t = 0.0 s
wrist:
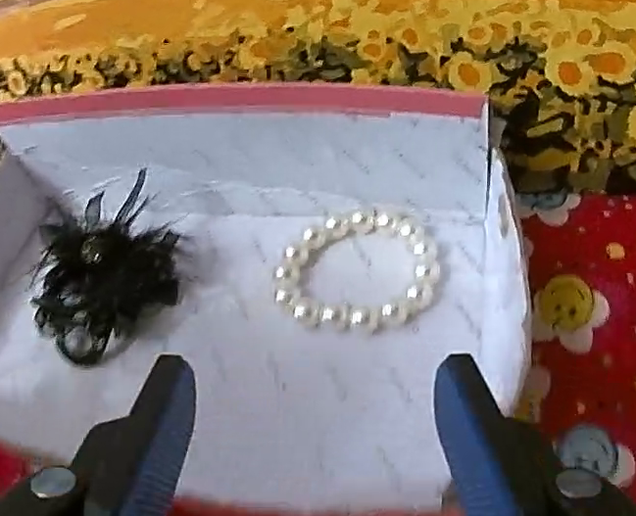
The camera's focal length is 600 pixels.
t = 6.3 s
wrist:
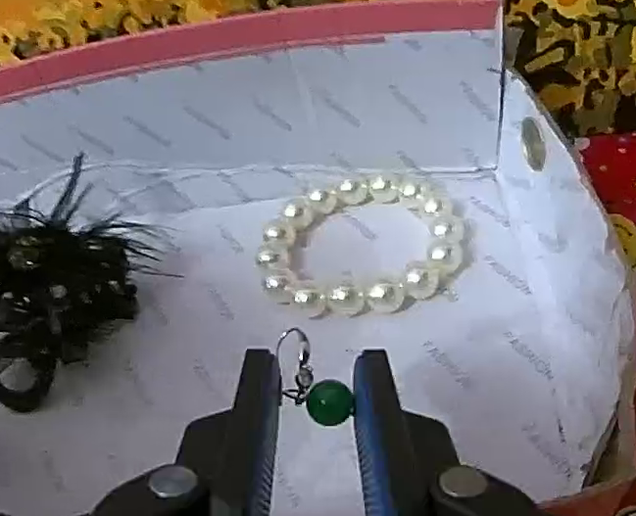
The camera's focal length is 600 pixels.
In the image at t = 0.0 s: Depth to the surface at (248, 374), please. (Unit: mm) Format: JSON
{"answer_mm": 261}
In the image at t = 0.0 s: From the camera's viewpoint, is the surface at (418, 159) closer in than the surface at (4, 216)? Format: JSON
{"answer": true}
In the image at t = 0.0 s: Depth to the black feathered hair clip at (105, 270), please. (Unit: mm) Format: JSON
{"answer_mm": 271}
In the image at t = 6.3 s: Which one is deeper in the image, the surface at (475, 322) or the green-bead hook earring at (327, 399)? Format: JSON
{"answer": "surface at (475, 322)"}
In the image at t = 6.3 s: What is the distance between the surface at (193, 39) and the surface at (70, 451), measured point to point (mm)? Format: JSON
{"answer_mm": 151}
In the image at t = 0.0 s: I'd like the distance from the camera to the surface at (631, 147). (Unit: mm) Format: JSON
{"answer_mm": 272}
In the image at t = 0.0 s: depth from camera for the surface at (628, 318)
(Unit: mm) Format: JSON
{"answer_mm": 244}
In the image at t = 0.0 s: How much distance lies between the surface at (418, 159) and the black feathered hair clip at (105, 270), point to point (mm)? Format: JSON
{"answer_mm": 153}
